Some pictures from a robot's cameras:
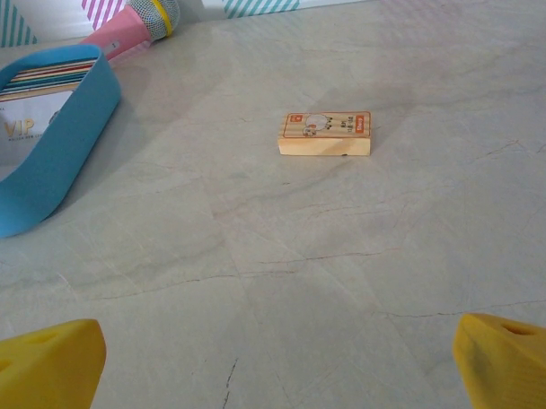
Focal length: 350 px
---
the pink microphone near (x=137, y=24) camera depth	0.368 meters
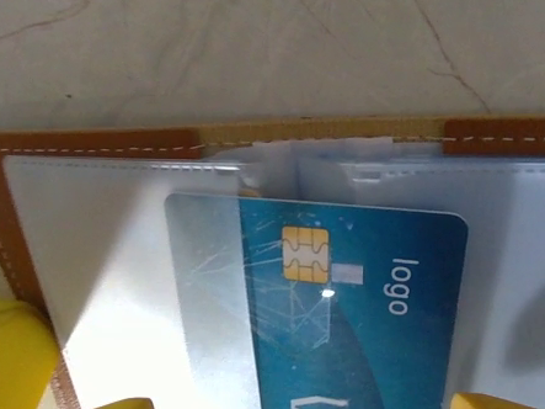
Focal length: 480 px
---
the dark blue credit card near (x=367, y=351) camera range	0.095 meters
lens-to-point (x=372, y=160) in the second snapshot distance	0.084 meters
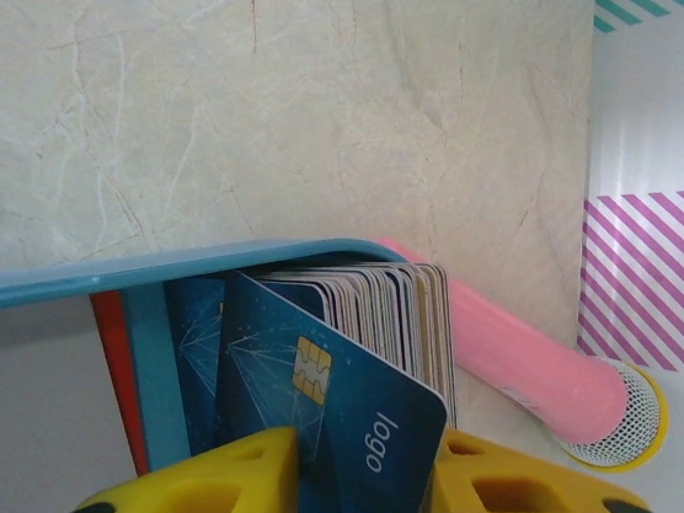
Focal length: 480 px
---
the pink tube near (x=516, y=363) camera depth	0.190 meters
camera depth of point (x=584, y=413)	0.200 meters
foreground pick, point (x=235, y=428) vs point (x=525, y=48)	Point (x=235, y=428)
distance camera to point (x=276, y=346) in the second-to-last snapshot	0.101 meters
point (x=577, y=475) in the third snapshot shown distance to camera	0.068 meters
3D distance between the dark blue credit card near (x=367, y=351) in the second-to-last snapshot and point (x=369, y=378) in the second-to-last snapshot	0.007 meters
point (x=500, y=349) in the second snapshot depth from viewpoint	0.089 meters
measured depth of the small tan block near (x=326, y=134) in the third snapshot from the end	0.230 meters
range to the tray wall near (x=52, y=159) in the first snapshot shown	0.235 meters
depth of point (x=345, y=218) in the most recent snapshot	0.160 meters
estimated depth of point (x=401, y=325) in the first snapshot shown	0.160 meters
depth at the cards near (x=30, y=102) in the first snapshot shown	0.282 meters
